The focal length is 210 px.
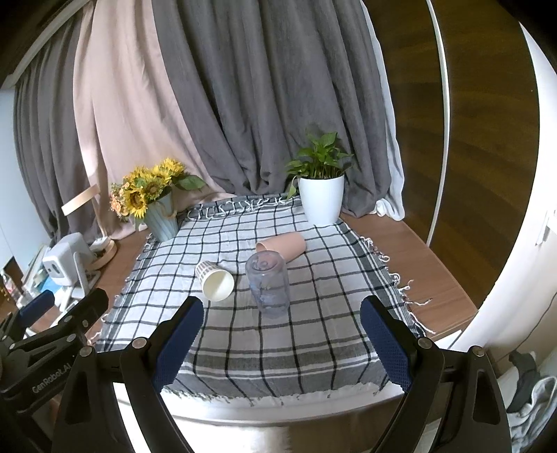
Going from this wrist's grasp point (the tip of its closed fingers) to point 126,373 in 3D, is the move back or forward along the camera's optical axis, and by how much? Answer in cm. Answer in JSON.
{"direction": "back", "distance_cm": 8.0}

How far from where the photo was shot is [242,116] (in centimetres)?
63.4

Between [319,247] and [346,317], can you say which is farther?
[319,247]

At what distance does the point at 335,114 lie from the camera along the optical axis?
561mm

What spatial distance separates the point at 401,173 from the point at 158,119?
0.837 m

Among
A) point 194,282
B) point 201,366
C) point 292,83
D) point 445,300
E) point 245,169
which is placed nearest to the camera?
point 201,366

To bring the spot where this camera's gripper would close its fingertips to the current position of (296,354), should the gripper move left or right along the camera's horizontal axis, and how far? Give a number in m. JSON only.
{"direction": "right", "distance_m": 0.025}

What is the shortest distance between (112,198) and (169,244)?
0.263 meters

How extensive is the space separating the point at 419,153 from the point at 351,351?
0.527m

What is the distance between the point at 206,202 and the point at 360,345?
73.1cm

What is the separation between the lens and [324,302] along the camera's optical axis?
0.414 metres

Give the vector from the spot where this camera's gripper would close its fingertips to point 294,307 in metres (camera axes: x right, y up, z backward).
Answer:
(0.026, -0.099, -0.283)

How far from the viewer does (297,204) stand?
790mm

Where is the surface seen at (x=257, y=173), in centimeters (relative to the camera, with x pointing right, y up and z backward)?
(-8.7, 24.2, -75.5)

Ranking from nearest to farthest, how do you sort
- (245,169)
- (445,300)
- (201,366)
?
(201,366) < (445,300) < (245,169)

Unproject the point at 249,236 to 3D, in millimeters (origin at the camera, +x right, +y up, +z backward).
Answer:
(-96, 10, -656)

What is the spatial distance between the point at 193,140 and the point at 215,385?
2.584ft

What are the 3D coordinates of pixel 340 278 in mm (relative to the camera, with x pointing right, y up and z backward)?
(133, -86, -464)

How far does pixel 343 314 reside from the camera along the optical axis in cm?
38.0

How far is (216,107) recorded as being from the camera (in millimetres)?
603

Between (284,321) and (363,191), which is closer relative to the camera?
(284,321)

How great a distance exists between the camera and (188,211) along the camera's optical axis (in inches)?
31.46

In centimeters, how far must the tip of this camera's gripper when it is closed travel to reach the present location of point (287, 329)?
27.5

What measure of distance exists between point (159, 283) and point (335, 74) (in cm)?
78.3

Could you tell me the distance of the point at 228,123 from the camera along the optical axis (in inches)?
24.67

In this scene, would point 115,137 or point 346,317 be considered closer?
point 346,317

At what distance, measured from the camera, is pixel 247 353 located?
0.336 meters
